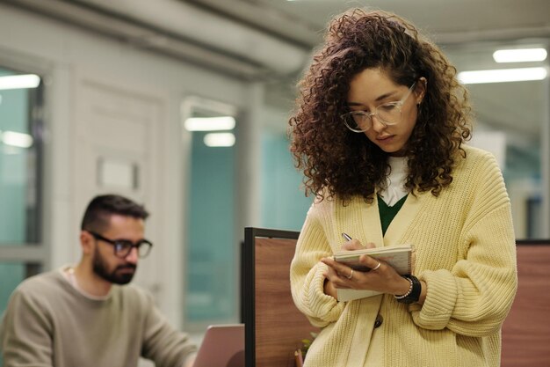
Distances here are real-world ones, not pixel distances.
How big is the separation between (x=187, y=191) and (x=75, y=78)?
156cm

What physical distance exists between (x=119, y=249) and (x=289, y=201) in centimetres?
530

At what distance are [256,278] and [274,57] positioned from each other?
176 inches

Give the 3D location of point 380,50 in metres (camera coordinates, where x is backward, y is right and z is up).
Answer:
(-1.66, 0.20, 0.25)

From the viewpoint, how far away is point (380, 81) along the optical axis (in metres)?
1.65

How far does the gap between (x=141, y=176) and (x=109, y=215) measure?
111 inches

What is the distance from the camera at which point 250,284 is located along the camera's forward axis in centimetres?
213

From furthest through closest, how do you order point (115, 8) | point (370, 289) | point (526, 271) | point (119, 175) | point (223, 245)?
point (223, 245)
point (119, 175)
point (115, 8)
point (526, 271)
point (370, 289)

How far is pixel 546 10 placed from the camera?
17.9ft

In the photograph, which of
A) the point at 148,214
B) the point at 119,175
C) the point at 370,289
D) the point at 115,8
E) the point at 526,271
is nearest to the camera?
the point at 370,289

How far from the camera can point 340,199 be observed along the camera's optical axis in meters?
1.78

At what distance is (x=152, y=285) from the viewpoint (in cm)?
634

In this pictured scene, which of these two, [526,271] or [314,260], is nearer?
[314,260]

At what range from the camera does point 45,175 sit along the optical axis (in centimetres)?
532

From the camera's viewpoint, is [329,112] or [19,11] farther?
[19,11]

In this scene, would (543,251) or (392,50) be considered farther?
(543,251)

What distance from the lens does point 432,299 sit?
1562 millimetres

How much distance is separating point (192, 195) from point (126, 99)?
119cm

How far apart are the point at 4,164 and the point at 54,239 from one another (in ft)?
1.91

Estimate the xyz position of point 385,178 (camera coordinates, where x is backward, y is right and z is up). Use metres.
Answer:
(-1.75, 0.22, 0.01)

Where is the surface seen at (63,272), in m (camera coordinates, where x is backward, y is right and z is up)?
(-3.42, -0.83, -0.35)

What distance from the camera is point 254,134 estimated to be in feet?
25.0

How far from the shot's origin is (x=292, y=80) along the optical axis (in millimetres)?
7312
